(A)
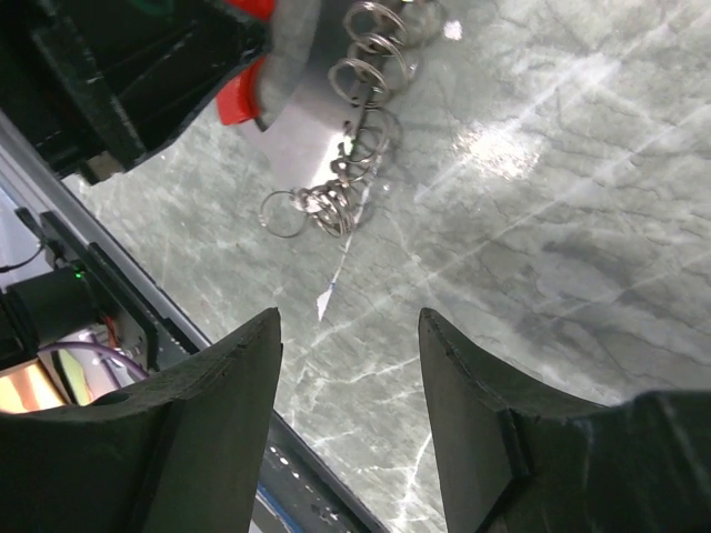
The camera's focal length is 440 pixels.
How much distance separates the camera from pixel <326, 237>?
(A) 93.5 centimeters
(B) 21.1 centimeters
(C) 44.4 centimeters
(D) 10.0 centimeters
B
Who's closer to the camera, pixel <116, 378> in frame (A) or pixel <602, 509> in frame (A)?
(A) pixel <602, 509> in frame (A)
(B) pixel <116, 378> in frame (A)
A
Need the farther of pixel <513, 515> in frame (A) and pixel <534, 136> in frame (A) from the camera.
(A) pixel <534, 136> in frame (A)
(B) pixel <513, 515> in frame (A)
A
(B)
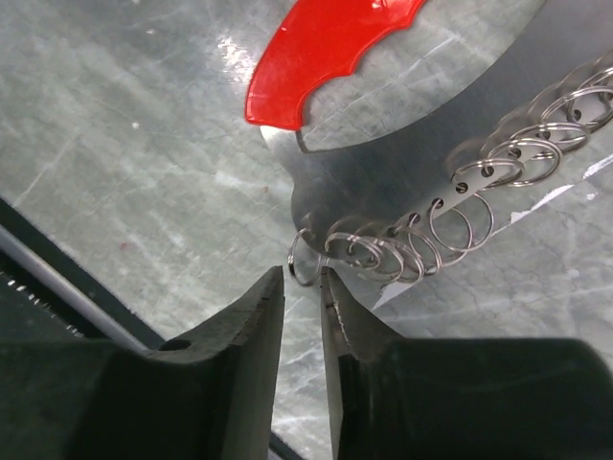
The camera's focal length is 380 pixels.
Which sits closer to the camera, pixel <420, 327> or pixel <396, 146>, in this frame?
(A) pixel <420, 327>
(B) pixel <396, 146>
B
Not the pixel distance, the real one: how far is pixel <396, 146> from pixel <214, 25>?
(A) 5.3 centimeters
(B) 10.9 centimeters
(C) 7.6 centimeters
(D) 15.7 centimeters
C
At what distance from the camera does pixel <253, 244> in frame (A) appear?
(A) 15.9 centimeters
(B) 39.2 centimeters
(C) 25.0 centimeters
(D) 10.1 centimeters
C
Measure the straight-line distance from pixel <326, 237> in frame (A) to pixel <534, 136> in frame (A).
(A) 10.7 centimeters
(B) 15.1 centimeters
A
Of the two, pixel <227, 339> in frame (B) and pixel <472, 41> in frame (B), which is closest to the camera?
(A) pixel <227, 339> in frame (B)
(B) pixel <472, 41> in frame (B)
A
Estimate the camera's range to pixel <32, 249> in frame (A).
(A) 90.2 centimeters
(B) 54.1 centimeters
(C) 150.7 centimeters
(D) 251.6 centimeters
B
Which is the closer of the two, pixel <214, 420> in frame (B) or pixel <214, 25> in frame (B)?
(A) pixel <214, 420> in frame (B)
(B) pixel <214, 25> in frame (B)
A
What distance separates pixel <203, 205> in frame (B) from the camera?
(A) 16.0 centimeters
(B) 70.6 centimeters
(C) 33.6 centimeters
A
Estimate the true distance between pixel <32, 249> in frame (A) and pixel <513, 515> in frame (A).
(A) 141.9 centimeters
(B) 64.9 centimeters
B
